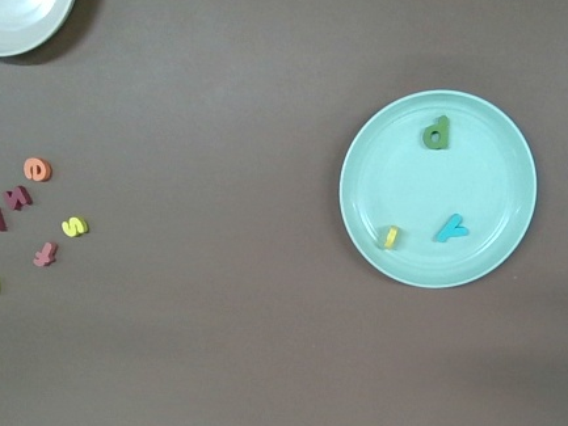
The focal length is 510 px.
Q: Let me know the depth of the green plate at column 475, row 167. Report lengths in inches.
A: 20.6 inches
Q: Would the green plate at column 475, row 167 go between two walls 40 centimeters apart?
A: Yes
